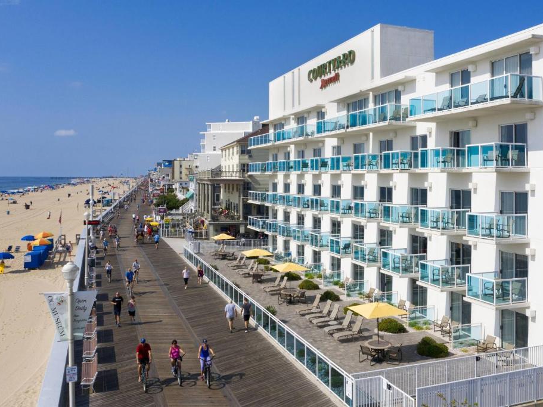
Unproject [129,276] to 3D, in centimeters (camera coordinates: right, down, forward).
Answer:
(-812, 415, 2822)

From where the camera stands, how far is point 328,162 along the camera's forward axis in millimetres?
32076

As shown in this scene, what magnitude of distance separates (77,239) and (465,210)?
45373 mm

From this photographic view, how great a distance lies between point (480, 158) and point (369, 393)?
10286 mm

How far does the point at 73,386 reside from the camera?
11157 millimetres

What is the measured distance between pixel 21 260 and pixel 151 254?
15.1 metres

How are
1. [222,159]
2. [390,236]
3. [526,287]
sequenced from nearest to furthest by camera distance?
[526,287], [390,236], [222,159]

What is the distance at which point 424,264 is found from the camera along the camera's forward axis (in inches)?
827

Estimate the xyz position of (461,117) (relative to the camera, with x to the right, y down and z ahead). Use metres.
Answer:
(8.06, -3.65, 20.67)

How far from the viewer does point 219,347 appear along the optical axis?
19.6 m

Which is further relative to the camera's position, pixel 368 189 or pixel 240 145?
pixel 240 145

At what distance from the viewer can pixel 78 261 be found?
3493 centimetres

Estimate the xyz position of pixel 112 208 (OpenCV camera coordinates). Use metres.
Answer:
(-24.88, 0.75, 77.74)

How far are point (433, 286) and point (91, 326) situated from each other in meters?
13.9

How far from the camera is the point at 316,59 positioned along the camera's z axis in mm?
36180

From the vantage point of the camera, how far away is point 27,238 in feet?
167

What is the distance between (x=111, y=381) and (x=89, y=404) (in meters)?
1.74

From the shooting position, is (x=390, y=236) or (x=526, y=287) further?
(x=390, y=236)

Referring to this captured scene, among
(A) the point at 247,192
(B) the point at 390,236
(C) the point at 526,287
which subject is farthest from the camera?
(A) the point at 247,192

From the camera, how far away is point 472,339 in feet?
61.6

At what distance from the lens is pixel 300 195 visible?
37.4 metres

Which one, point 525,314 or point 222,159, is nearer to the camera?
point 525,314

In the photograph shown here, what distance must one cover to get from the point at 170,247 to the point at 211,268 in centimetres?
1685
